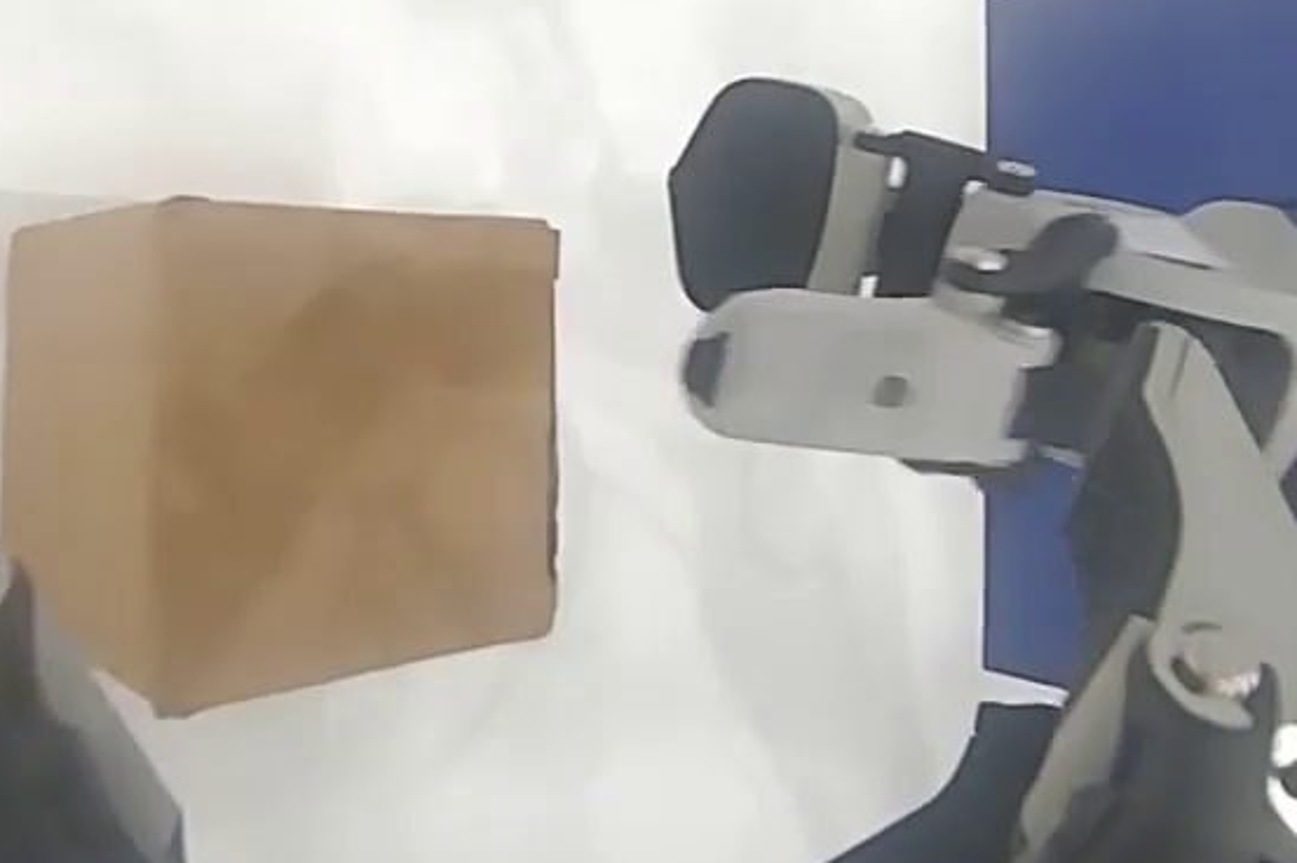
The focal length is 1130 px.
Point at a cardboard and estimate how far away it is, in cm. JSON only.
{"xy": [282, 439], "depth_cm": 17.9}
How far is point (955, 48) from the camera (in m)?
0.499
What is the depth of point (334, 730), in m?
0.282
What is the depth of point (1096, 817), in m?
0.072
